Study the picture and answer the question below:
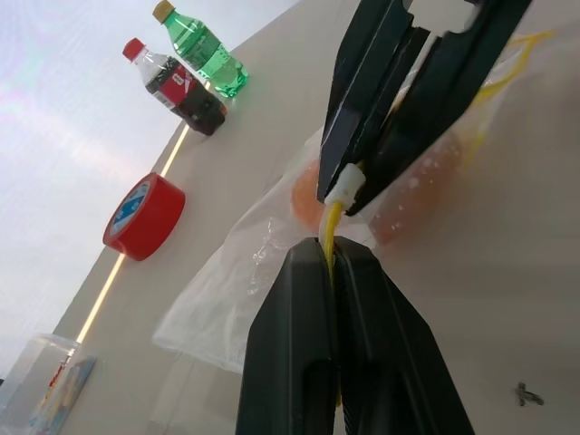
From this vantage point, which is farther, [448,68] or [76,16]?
[76,16]

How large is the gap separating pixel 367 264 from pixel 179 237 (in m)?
0.401

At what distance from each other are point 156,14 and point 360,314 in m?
0.562

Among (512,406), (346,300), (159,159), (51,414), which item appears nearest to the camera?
(346,300)

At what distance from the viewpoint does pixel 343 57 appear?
98 mm

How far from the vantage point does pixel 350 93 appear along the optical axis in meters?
0.097

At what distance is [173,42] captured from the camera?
51.9cm

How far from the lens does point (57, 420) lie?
0.368 meters

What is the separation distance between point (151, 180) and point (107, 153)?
352 millimetres

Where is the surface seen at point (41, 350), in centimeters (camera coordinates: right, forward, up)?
(-27.6, 39.1, -14.5)

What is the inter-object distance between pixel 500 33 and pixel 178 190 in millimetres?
458

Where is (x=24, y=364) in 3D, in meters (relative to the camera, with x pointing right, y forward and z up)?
(-0.293, 0.390, -0.161)

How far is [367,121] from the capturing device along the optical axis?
3.85 inches

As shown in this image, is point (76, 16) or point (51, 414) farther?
point (76, 16)

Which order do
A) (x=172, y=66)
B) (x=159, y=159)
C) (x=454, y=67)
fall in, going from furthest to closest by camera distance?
1. (x=159, y=159)
2. (x=172, y=66)
3. (x=454, y=67)

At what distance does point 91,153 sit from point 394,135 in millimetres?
777

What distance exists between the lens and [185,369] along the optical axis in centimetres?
27.3

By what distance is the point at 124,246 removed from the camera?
434mm

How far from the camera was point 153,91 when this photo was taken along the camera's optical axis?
0.524 m

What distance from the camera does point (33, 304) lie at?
26.24 inches

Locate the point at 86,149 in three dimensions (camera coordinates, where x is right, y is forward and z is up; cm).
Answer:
(-41.6, 72.3, 14.2)

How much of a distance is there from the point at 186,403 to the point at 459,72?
261mm

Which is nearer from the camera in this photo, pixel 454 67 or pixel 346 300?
pixel 346 300
